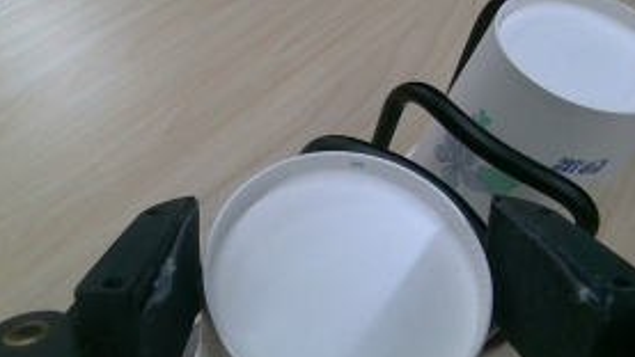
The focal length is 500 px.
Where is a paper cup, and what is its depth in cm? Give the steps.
Position in the image: (347, 280)
Opposite edges: (205, 313), (489, 313)
Size in pixels = 489 - 205 = 284 px
True size ≈ 4.6 cm
Depth = focal length × true size / size in pixels = 500 × 4.6 / 284 = 8.1 cm
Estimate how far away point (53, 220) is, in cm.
25.5
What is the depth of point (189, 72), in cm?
32.1
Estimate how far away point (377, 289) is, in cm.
8.4
